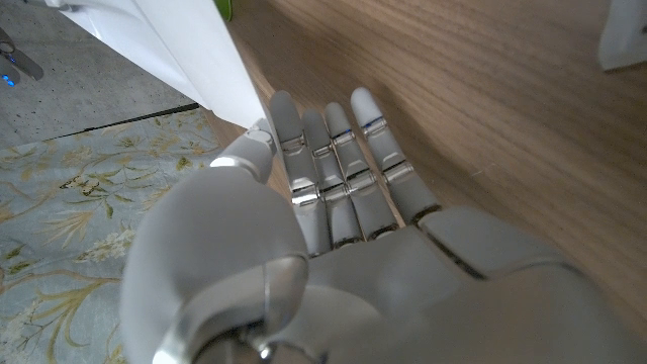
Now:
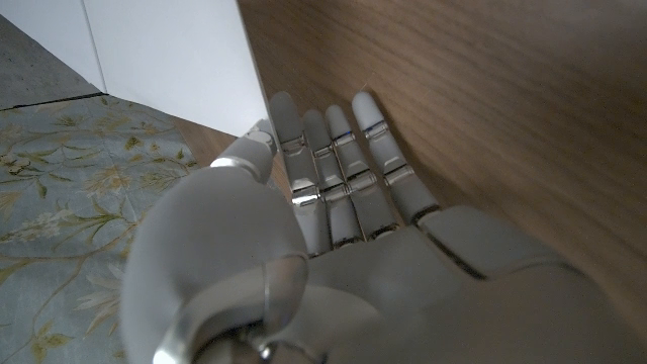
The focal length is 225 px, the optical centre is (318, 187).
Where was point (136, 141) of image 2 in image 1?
[186, 161]
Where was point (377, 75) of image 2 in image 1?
[496, 166]
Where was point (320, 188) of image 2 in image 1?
moved
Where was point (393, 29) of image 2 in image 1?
[529, 127]
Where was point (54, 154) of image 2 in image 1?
[117, 175]
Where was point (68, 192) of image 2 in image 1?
[130, 213]
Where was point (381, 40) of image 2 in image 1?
[508, 134]
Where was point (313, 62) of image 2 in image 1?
[405, 132]
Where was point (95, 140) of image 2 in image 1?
[151, 160]
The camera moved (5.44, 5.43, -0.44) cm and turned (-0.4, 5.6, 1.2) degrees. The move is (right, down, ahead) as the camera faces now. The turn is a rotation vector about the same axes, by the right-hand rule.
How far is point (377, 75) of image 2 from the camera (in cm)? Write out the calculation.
Match in image 1: (496, 166)
Lens distortion: small, but non-square pixels can throw off triangulation
Estimated depth ≈ 15.1 cm
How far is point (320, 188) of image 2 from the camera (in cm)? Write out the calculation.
Match in image 1: it moved, so can't triangulate
Estimated depth ≈ 12.3 cm
